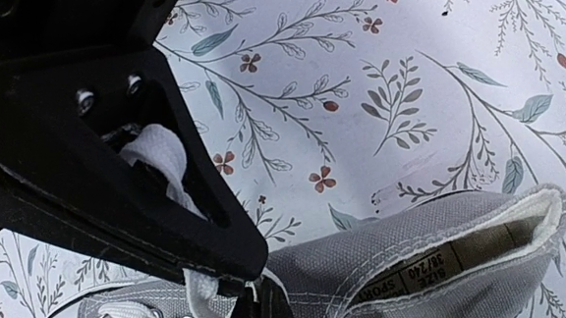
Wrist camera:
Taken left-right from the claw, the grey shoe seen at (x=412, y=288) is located 2.4 in right.
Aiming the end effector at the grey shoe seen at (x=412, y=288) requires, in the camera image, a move down.
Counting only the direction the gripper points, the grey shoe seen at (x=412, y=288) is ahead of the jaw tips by 0.6 in.
